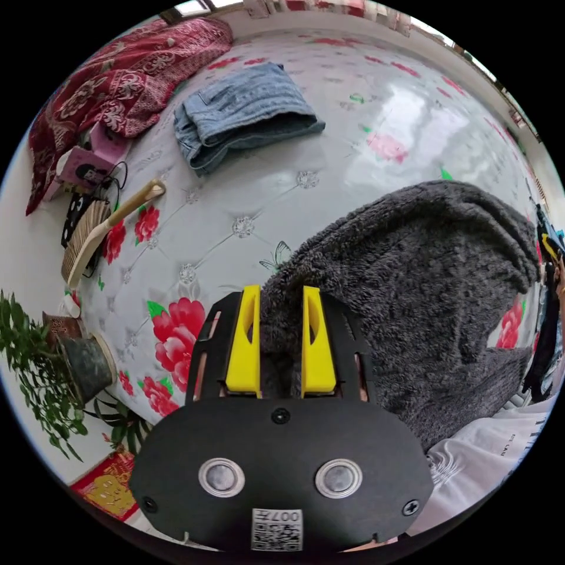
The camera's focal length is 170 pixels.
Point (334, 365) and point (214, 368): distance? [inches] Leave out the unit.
2.1
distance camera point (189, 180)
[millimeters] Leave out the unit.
204
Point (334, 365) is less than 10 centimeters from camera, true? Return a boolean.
True
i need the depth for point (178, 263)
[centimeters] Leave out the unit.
20.9
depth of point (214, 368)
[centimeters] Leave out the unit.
6.5
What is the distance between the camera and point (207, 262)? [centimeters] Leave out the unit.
20.3
